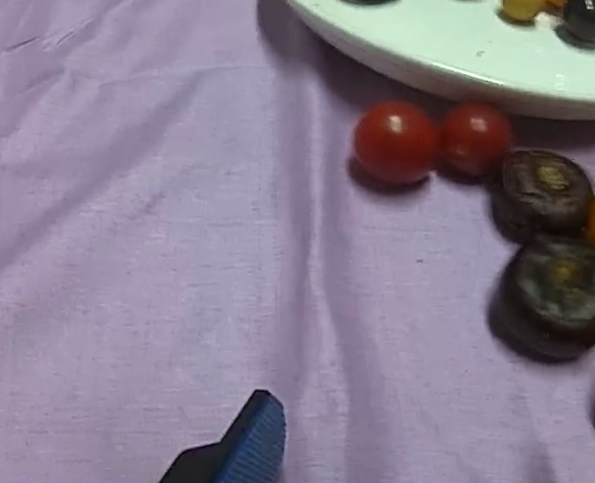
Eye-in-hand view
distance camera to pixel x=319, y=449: 143 millimetres.
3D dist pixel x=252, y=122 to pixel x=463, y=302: 112 millimetres.
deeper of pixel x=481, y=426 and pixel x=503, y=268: Pixel x=503, y=268.
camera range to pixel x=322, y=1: 266 millimetres.
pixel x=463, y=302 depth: 172 millimetres.
